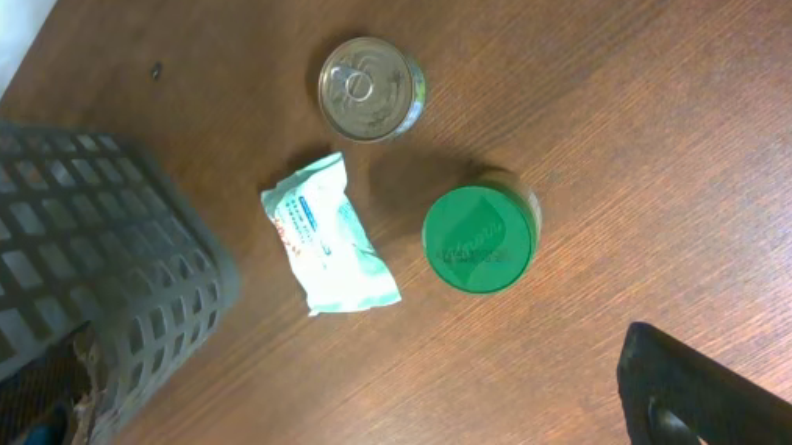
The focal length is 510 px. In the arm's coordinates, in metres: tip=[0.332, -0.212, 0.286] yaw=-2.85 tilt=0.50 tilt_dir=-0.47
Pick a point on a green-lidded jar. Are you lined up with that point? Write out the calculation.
Green-lidded jar: at (483, 219)
Going straight down, the gripper lands at: (503, 191)
Offset right in the image ~ -0.010 m
Offset up in the image ~ -0.017 m
Image right, in the arm's axes = (cos(yaw), sin(yaw)) = (cos(-2.85), sin(-2.85)) = (-0.958, -0.287)
Image up, in the arm's axes = (-sin(yaw), cos(yaw)) = (0.287, -0.958)
Move = offset right * image right + offset up * image up = -0.010 * (-0.958, -0.287) + (-0.017) * (0.287, -0.958) = (0.005, 0.019) m
New position = tip + move = (0.332, -0.212) + (0.005, 0.019) = (0.337, -0.193) m
Length of the move = sqrt(0.005**2 + 0.019**2) = 0.01965 m
Lined up (within 0.02 m)? 0.01965 < 0.02, so yes
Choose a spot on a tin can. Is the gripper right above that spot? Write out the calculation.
Tin can: at (372, 80)
Going straight down, the gripper lands at: (503, 191)
Offset right in the image ~ -0.100 m
Offset up in the image ~ 0.068 m
Image right, in the arm's axes = (cos(yaw), sin(yaw)) = (cos(-2.85), sin(-2.85)) = (-0.958, -0.287)
Image up, in the arm's axes = (-sin(yaw), cos(yaw)) = (0.287, -0.958)
Move = offset right * image right + offset up * image up = -0.100 * (-0.958, -0.287) + 0.068 * (0.287, -0.958) = (0.115, -0.036) m
New position = tip + move = (0.332, -0.212) + (0.115, -0.036) = (0.447, -0.248) m
Length of the move = sqrt(0.115**2 + (-0.036)**2) = 0.121 m
Lined up (within 0.02 m)? 0.121 >= 0.02, so no
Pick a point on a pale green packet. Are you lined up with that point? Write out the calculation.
Pale green packet: at (336, 266)
Going straight down, the gripper lands at: (503, 191)
Offset right in the image ~ -0.125 m
Offset up in the image ~ -0.070 m
Image right, in the arm's axes = (cos(yaw), sin(yaw)) = (cos(-2.85), sin(-2.85)) = (-0.958, -0.287)
Image up, in the arm's axes = (-sin(yaw), cos(yaw)) = (0.287, -0.958)
Move = offset right * image right + offset up * image up = -0.125 * (-0.958, -0.287) + (-0.070) * (0.287, -0.958) = (0.100, 0.103) m
New position = tip + move = (0.332, -0.212) + (0.100, 0.103) = (0.432, -0.109) m
Length of the move = sqrt(0.100**2 + 0.103**2) = 0.144 m
Lined up (within 0.02 m)? 0.144 >= 0.02, so no
